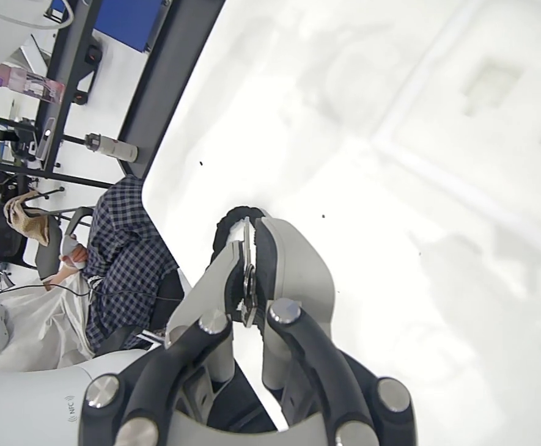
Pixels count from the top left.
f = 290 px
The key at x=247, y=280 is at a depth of 116 mm.
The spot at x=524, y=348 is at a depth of 273 mm.
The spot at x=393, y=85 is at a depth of 380 mm.
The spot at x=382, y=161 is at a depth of 382 mm.
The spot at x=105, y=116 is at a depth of 2555 mm.
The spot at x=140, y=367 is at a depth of 78 mm.
